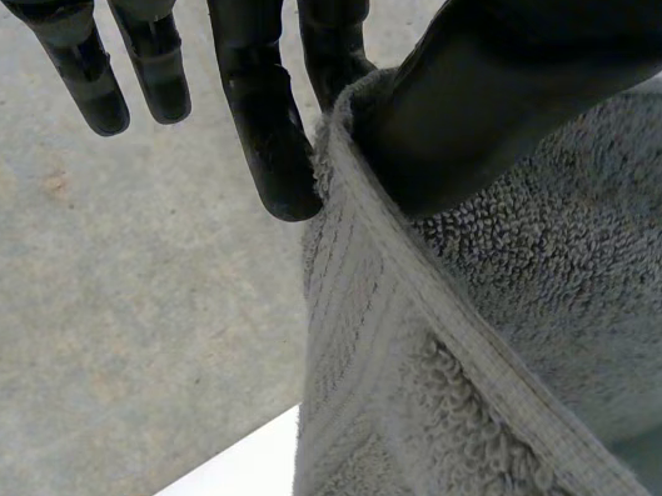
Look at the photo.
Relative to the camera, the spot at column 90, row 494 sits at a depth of 23 inches.
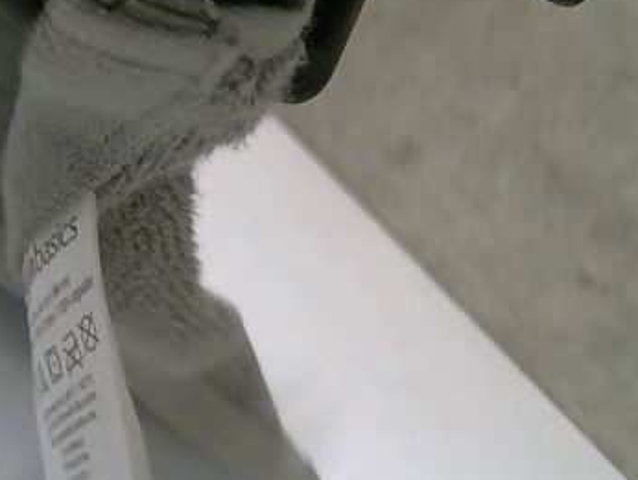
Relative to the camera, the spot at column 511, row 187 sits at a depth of 27 inches.
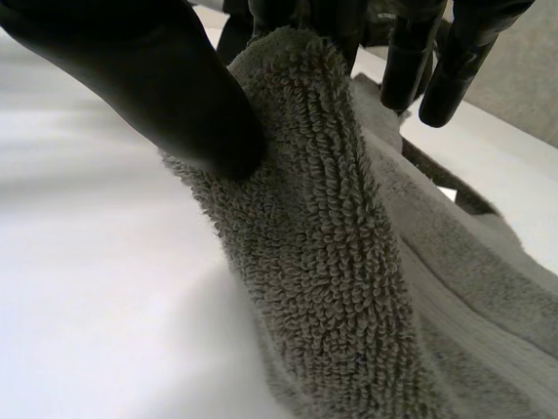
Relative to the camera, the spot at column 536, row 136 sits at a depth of 26 inches.
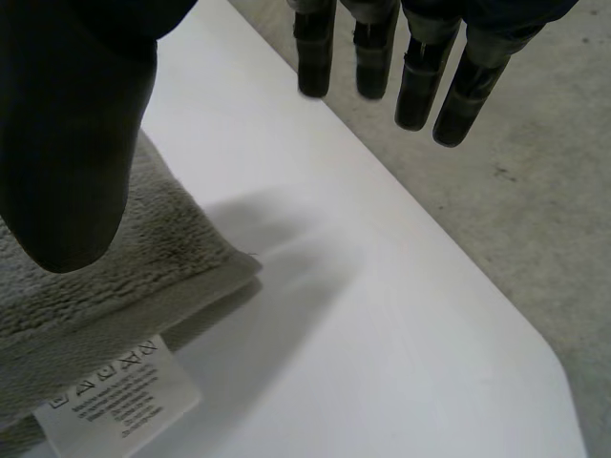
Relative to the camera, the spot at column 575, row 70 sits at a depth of 17 inches.
